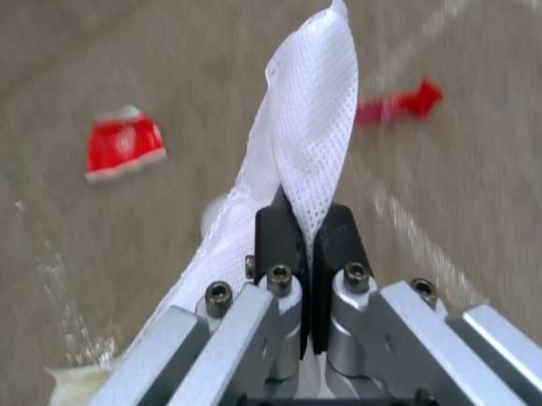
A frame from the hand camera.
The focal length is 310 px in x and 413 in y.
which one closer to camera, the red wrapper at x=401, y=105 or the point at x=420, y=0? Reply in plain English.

The red wrapper at x=401, y=105 is nearer the lens.

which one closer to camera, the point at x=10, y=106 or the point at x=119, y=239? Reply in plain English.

The point at x=119, y=239 is nearer the lens.

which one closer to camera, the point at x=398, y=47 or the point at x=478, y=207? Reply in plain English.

The point at x=478, y=207 is nearer the lens.

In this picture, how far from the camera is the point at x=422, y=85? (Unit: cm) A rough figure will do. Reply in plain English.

The point at x=422, y=85 sits about 69 cm away.

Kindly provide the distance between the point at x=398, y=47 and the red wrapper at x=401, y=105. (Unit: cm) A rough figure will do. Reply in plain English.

Approximately 14 cm.

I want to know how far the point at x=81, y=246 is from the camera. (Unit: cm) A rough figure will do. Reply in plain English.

It's about 61 cm away.

